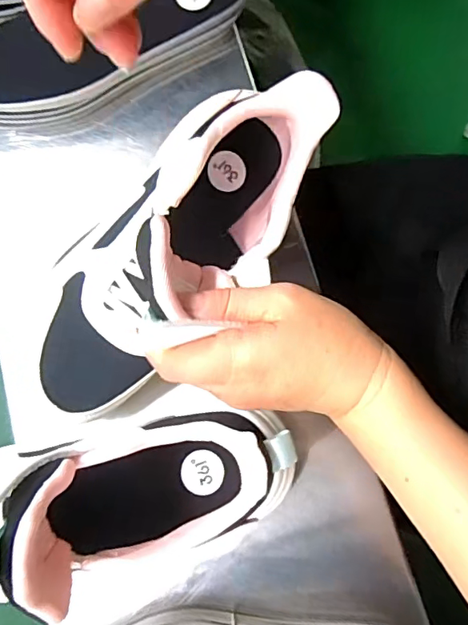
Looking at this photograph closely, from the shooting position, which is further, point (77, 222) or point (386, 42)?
point (386, 42)

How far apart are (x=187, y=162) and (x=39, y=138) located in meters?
0.18

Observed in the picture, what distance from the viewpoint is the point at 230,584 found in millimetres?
334

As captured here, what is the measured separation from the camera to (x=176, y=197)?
0.26m

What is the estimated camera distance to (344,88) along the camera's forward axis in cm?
146.3

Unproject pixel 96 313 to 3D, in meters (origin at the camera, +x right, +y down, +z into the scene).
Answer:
(-0.080, 0.000, 0.290)

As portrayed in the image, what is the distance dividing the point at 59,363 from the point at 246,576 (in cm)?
18.6

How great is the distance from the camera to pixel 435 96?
4.901 ft

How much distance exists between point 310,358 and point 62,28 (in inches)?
6.43

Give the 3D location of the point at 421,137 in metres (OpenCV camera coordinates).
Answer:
(0.563, -0.528, 1.539)

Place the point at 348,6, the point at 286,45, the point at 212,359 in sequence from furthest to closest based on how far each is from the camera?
the point at 348,6
the point at 286,45
the point at 212,359

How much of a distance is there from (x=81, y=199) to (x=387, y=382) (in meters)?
0.26

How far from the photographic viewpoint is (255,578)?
33.6cm

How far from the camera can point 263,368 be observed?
0.22 meters

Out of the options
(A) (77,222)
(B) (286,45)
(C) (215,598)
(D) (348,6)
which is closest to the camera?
(C) (215,598)

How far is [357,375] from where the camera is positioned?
0.766 ft

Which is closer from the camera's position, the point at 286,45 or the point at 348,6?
the point at 286,45

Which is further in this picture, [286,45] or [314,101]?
[286,45]

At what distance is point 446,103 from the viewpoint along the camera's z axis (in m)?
1.50

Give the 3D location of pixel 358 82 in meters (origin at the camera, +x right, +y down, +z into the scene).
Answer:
(0.359, -0.664, 1.468)

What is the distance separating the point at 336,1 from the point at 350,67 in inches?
6.75

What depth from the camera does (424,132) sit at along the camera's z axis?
5.027 ft

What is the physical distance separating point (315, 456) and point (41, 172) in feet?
0.95
